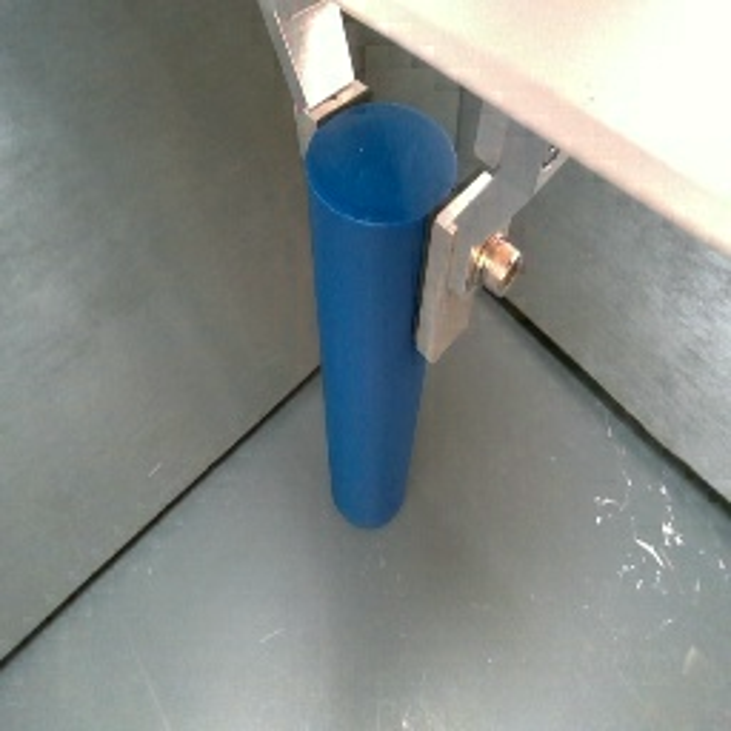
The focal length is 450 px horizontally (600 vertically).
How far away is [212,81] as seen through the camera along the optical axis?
22.2 centimetres

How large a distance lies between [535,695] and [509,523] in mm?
59

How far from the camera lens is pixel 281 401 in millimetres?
263

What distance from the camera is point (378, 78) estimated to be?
0.883ft

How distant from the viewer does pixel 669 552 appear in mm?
223

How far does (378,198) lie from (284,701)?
166 millimetres

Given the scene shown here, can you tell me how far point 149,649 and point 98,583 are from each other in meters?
0.04

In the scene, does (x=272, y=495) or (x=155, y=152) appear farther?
(x=272, y=495)

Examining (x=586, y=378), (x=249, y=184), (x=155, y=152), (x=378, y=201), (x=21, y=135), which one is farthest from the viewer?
(x=586, y=378)

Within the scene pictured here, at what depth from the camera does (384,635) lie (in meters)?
0.21

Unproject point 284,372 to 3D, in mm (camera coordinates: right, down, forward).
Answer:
(-41, 2, 254)

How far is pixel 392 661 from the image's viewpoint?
0.664ft

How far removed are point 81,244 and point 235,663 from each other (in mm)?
159

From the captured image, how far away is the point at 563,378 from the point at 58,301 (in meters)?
0.27

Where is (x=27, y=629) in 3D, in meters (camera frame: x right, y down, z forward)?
(-0.149, 0.088, 0.200)

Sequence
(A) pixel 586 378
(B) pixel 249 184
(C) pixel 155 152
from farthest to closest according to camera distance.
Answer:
1. (A) pixel 586 378
2. (B) pixel 249 184
3. (C) pixel 155 152

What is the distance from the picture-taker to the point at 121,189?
205 millimetres

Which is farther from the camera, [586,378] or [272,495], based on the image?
[586,378]

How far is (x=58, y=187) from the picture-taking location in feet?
0.63

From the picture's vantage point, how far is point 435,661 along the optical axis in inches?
7.96

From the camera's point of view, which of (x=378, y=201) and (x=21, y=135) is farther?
(x=21, y=135)

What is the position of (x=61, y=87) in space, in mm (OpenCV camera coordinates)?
(-128, -91, 191)

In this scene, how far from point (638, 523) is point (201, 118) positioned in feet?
0.89
